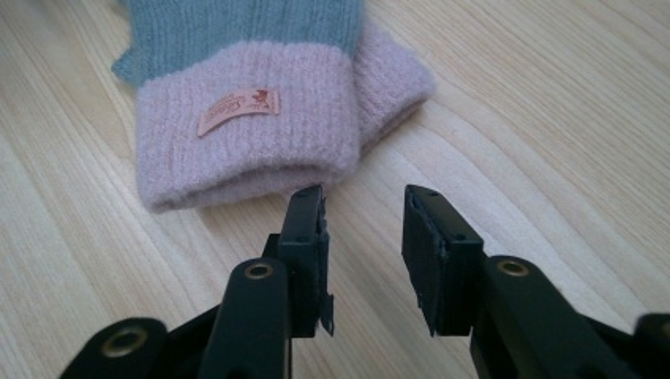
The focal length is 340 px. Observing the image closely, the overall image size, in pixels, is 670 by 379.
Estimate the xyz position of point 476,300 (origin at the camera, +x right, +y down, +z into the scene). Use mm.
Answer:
(30, 24, 73)

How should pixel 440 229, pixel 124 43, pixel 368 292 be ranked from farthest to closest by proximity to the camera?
pixel 124 43
pixel 368 292
pixel 440 229

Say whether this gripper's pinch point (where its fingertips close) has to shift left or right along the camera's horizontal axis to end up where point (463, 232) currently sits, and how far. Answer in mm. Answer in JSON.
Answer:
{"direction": "right", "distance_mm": 19}

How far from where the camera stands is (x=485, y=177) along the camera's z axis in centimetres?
14.6

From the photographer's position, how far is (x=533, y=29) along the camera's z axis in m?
0.17

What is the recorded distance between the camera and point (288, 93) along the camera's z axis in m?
0.12

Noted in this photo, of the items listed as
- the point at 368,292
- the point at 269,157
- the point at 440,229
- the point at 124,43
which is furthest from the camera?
the point at 124,43

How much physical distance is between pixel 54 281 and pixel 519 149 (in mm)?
200

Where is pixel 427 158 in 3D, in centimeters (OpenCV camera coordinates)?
(4.0, -1.3, 14.8)

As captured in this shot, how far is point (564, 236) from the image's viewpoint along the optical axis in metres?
0.14

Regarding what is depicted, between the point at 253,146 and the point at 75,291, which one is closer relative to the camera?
the point at 253,146

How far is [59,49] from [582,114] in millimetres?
250

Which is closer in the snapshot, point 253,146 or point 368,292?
point 253,146

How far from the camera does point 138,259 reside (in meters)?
0.14

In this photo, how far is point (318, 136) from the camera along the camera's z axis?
11.6 centimetres

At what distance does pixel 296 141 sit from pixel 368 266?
0.06m

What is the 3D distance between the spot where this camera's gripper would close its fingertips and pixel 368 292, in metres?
0.04

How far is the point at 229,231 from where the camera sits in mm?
140

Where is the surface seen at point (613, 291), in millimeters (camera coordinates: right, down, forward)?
(108, 40, 132)

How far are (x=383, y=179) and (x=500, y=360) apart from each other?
9.1 centimetres

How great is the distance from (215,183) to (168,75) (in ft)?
0.17

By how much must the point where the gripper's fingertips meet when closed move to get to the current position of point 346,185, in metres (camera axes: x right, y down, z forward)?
(-0.004, -0.008, 0.033)

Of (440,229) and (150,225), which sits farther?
(150,225)

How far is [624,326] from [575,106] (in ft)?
0.30

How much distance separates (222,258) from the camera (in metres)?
0.14

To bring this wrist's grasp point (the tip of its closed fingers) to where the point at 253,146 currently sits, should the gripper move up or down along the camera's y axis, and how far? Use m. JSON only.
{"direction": "up", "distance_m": 0.021}

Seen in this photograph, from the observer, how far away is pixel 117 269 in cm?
13.6
